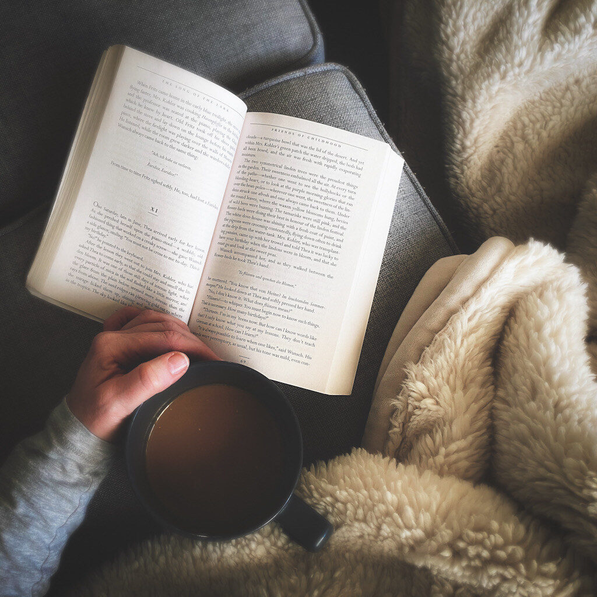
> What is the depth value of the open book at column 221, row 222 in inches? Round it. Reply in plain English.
16 inches from the camera.
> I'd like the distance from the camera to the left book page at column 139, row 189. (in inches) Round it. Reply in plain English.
It's about 15 inches away.
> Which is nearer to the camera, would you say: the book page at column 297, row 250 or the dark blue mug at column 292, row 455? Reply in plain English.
The dark blue mug is closest.
